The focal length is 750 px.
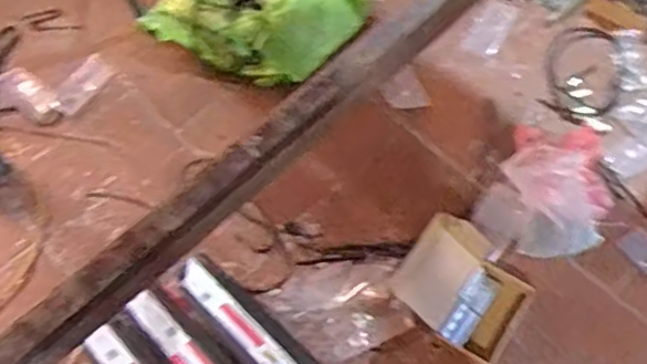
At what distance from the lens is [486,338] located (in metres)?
1.479

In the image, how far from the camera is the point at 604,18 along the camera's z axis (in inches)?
72.21

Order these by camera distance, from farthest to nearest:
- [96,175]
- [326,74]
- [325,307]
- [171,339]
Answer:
1. [96,175]
2. [325,307]
3. [171,339]
4. [326,74]

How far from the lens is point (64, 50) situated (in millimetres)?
1849

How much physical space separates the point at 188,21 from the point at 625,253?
1149 millimetres

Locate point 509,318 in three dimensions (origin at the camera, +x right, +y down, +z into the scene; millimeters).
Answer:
(371, 272, 1481)

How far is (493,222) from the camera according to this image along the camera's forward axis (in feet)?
5.114

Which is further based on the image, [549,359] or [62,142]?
[62,142]

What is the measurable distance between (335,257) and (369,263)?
76 millimetres

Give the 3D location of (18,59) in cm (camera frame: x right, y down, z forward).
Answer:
(-73.4, -29.6, 185.1)

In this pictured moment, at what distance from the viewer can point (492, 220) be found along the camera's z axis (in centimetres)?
156.0

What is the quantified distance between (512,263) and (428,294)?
0.192 meters

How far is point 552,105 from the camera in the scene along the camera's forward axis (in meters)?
1.745

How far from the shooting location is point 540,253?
1528 mm

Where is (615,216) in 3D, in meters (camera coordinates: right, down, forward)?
(0.645, 0.076, 1.626)

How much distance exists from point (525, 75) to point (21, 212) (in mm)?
1207

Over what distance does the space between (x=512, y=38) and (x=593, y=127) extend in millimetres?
320

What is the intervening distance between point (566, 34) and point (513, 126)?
1.004ft

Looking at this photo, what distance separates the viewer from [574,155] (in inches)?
58.31

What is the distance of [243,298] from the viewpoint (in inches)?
62.93

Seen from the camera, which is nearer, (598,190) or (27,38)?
(598,190)

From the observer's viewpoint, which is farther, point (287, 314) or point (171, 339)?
point (287, 314)

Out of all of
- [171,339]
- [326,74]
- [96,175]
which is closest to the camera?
[326,74]
